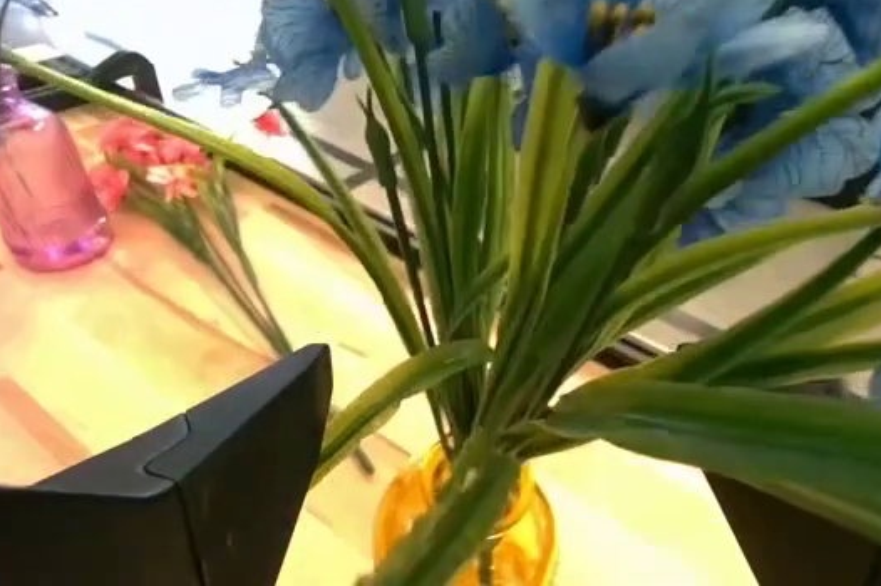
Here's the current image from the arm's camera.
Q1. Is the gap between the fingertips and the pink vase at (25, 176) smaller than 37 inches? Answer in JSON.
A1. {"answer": true}

